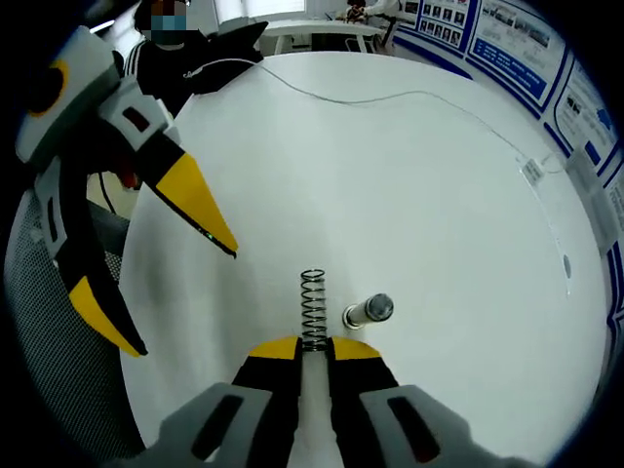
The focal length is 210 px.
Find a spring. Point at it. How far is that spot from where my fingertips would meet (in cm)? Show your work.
Where the fingertips would meet: at (322, 335), depth ~ 12.5 cm
Spring: at (313, 278), depth ~ 13.6 cm
Ahead = object depth - fingertip depth = 13.6 - 12.5 = 1.1 cm
Right of the fingertips ~ -0.6 cm
Down from the fingertips ~ -3.7 cm
Straight-line distance = sqrt(ahead**2 + right**2 + down**2) = sqrt(1.1**2 + (-0.6)**2 + (-3.7)**2) = 3.9 cm
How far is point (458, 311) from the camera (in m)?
0.13
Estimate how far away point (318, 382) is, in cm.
11.1
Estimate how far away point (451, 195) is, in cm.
17.3
